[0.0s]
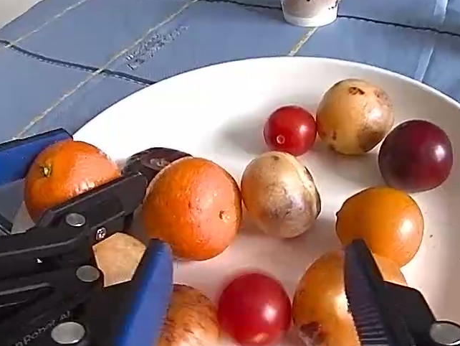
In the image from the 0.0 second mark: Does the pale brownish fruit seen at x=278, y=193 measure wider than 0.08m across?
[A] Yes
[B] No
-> [B] No
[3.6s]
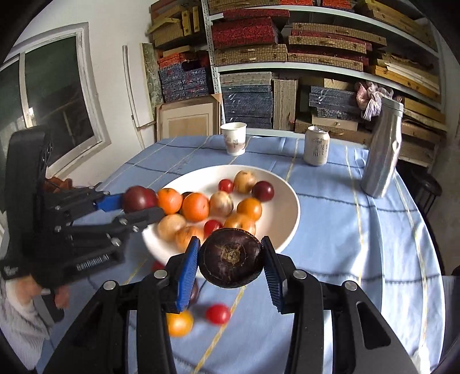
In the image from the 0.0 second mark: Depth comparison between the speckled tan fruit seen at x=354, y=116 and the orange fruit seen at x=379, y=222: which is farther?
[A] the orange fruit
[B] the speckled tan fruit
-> [B] the speckled tan fruit
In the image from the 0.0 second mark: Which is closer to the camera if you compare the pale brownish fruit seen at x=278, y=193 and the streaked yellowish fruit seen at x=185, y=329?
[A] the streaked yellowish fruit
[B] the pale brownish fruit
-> [A] the streaked yellowish fruit
